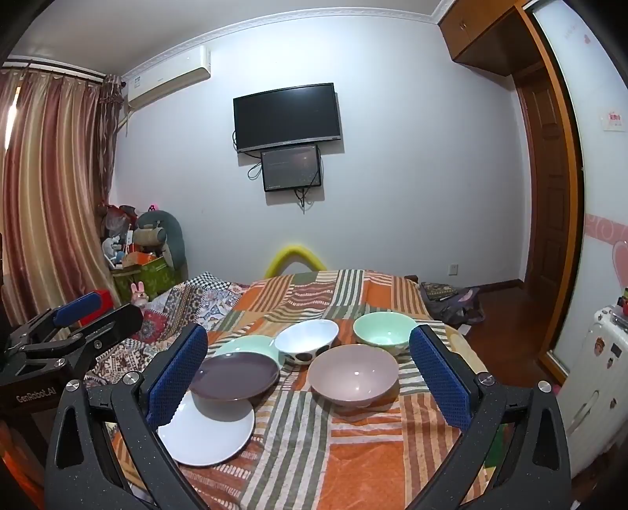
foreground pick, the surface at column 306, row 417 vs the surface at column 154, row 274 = surface at column 306, row 417
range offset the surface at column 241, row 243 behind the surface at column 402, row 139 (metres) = 0.3
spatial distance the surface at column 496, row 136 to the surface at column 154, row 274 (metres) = 2.9
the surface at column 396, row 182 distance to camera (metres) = 1.6
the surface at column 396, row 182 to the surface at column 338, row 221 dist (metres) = 0.5
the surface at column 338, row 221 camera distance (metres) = 1.7
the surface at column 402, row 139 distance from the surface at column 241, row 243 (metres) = 1.4
